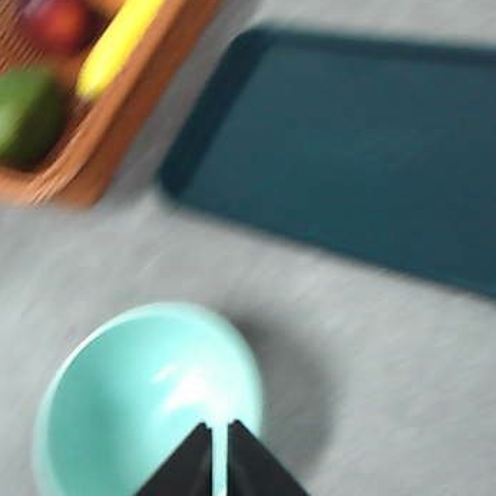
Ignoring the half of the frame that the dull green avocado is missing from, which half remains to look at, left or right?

Left

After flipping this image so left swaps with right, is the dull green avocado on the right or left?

Right

